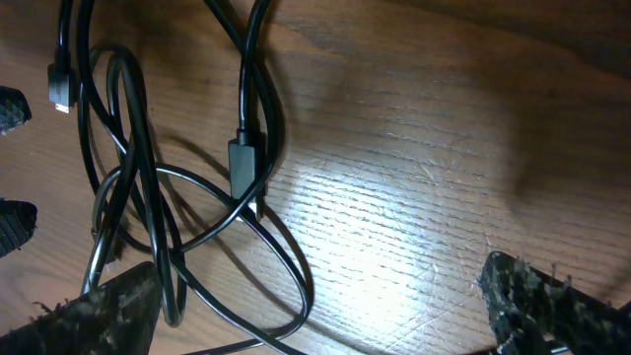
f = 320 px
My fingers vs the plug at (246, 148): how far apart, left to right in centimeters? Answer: The off-center distance of the plug at (246, 148) from the gripper centerline is 2.7 cm left.
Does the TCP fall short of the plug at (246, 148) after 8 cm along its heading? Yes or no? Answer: no
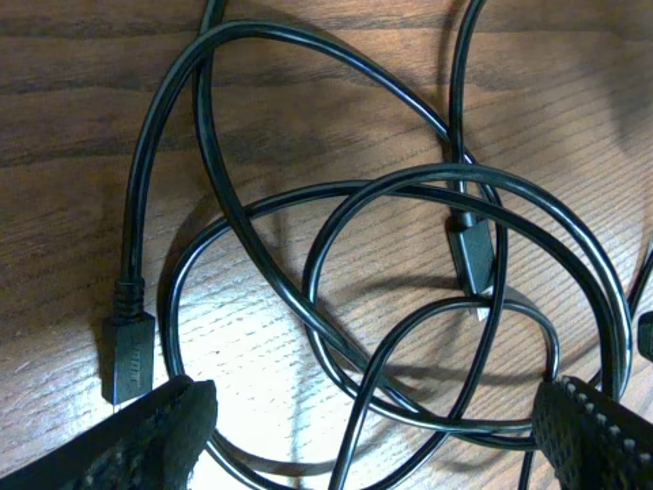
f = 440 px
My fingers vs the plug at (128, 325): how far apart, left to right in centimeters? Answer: The off-center distance of the plug at (128, 325) from the gripper centerline is 6.0 cm left.
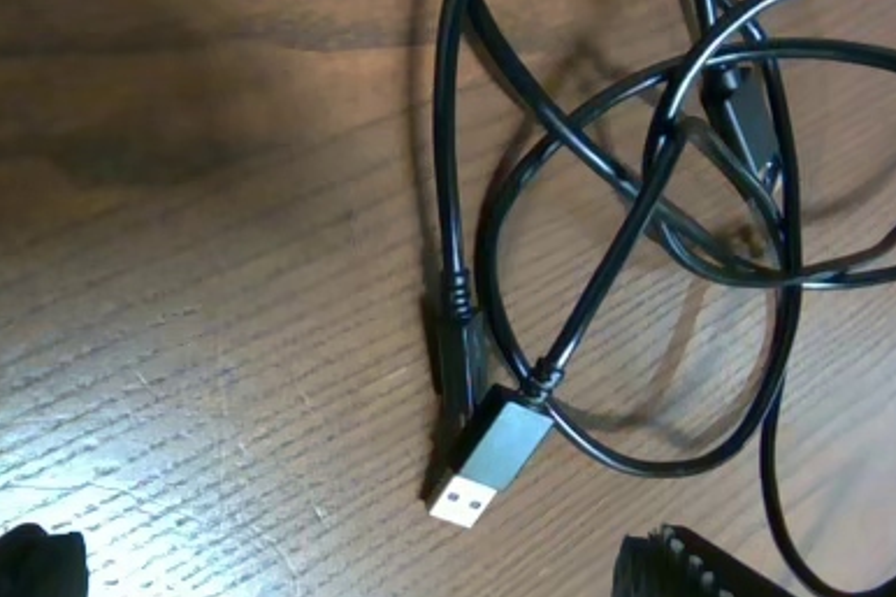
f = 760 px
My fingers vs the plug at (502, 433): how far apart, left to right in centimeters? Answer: The off-center distance of the plug at (502, 433) from the gripper centerline is 3.3 cm right.
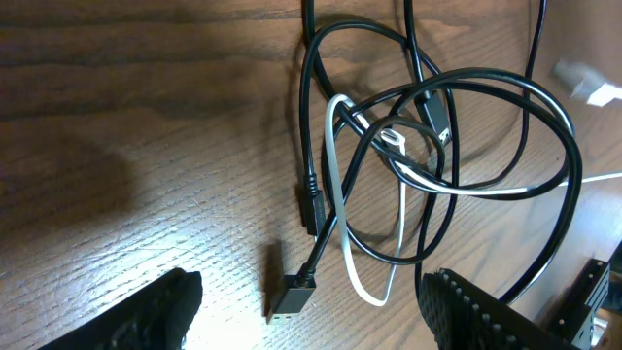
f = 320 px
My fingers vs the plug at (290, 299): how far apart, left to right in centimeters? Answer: The off-center distance of the plug at (290, 299) from the gripper centerline is 1.0 cm left.
